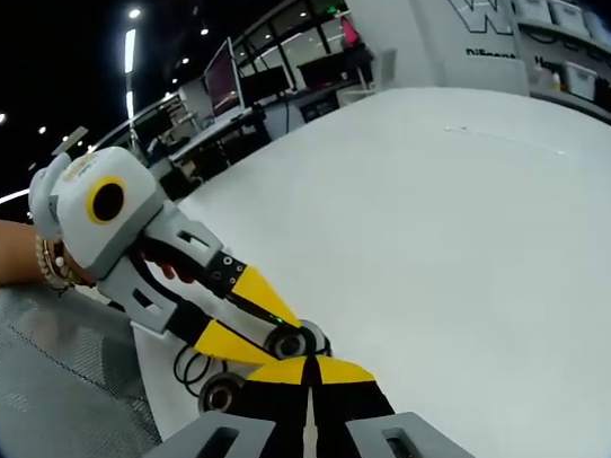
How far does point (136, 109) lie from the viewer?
3807 millimetres

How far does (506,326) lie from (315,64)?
11.315 ft

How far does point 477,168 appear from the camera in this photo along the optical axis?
0.240m

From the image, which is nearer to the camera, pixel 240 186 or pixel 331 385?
pixel 331 385

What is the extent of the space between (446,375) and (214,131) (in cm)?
69.2

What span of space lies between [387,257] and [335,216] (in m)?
0.087

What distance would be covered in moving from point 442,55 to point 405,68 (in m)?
0.360

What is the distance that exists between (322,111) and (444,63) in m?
1.393

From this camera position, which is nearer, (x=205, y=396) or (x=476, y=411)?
(x=476, y=411)

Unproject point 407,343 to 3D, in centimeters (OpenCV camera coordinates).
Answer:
(6.3, 7.0, 12.5)

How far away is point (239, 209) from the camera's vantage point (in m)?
0.358

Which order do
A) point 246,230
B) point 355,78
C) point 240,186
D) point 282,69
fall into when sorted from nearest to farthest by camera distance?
point 246,230
point 240,186
point 355,78
point 282,69

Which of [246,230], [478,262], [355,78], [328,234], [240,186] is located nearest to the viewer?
[478,262]

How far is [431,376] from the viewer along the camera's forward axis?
10.2cm

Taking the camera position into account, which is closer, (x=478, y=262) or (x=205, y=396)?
(x=205, y=396)

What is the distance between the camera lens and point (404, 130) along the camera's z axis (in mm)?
416

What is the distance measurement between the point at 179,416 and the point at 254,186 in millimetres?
364

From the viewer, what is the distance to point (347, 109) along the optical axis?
0.729m

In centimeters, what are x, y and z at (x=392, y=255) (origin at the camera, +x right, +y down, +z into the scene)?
(7.1, 2.1, 18.6)

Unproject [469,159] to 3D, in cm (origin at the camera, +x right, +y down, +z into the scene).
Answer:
(22.5, -9.8, 26.3)

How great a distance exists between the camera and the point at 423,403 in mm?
92

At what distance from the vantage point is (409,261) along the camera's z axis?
0.574 ft

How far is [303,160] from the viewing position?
1.418 feet
